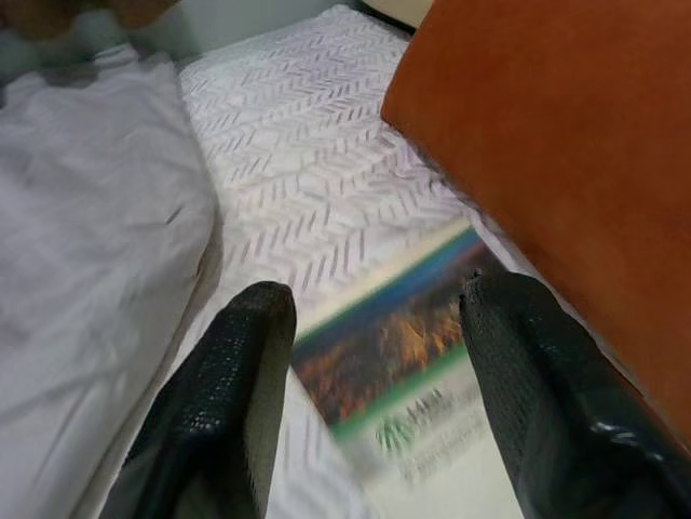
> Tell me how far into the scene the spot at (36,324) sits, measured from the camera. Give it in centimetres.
about 38.9 cm
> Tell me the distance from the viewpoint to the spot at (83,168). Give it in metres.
about 0.563 m
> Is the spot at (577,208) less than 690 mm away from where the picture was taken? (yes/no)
yes
